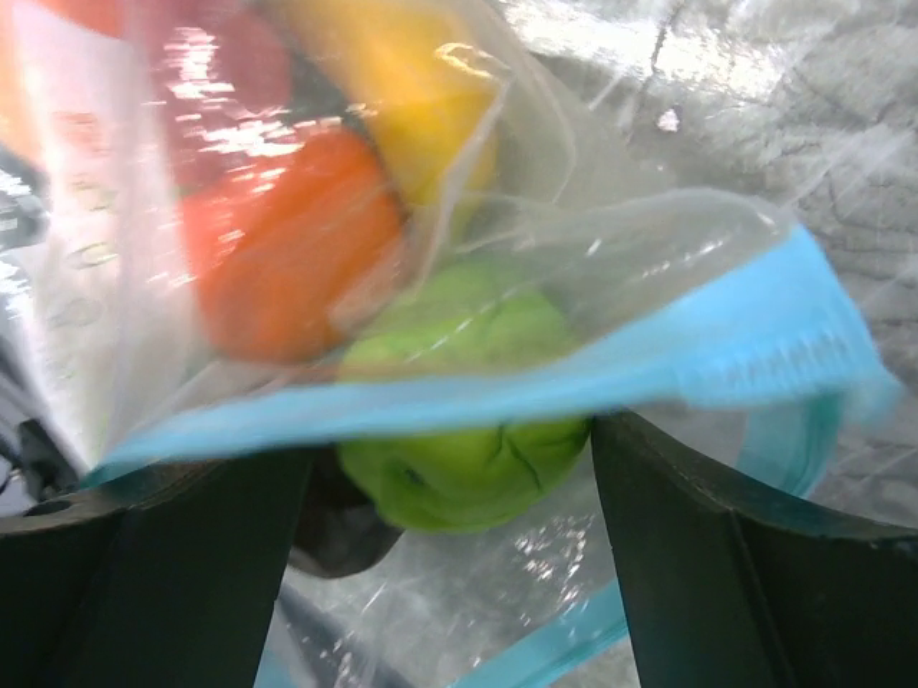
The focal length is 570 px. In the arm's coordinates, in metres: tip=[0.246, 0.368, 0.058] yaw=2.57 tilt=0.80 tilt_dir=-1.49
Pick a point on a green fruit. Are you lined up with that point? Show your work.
Green fruit: at (464, 480)
Where the gripper would land if it went straight down: (449, 410)
Gap right in the picture ≈ 0.011 m
Gap up in the picture ≈ -0.013 m
Picture right, in the arm's axes = (cos(yaw), sin(yaw)) = (cos(2.57), sin(2.57)) = (-0.841, 0.541)
Picture up, in the arm's axes = (-sin(yaw), cos(yaw)) = (-0.541, -0.841)
Move = gap right · picture right + gap up · picture up = 0.011 · (-0.841, 0.541) + (-0.013) · (-0.541, -0.841) = (-0.002, 0.017) m
Goal = tip + move = (0.246, 0.368) + (-0.002, 0.017) = (0.244, 0.385) m
Distance to move = √((-0.002)² + 0.017²) = 0.017 m
Lined up (within 0.02 m)? 0.017 < 0.02, so yes
